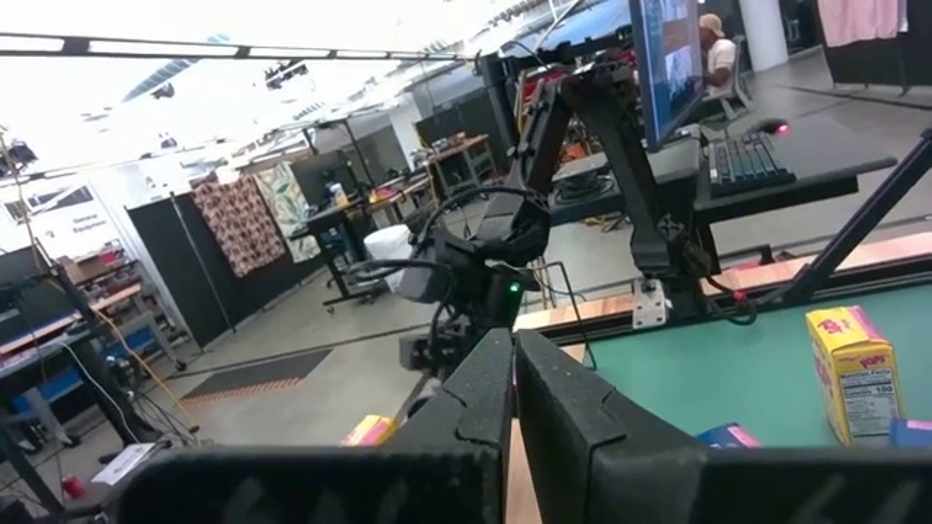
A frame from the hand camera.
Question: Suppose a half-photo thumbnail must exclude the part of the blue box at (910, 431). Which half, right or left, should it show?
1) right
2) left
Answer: 2

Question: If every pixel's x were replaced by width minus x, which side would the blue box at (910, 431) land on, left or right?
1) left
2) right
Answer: 1

